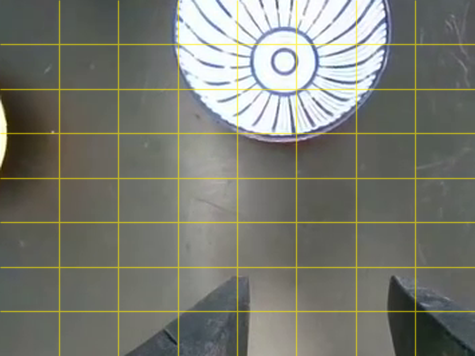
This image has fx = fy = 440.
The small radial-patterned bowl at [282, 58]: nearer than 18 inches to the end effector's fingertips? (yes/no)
Yes
